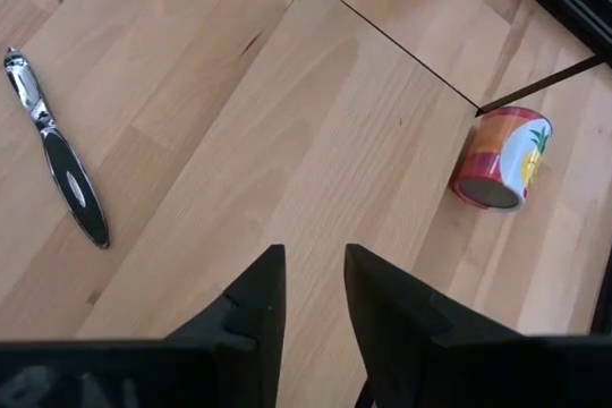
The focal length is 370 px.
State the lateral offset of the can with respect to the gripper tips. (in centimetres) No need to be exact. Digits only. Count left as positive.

-18

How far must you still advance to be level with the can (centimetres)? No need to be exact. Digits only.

22

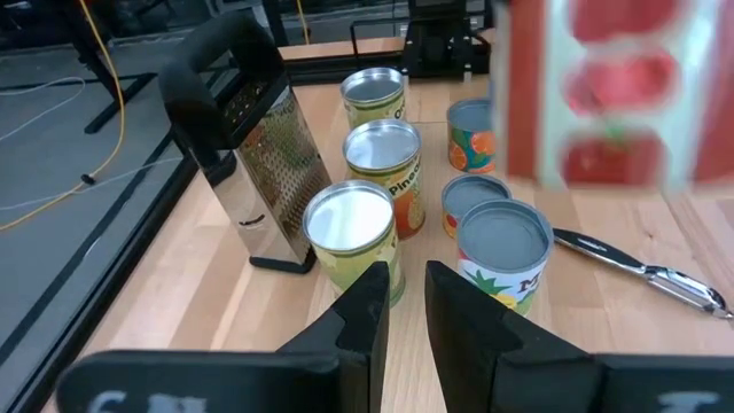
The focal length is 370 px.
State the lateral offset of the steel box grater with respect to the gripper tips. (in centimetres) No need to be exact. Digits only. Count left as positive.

11

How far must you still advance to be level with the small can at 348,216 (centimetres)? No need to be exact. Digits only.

16

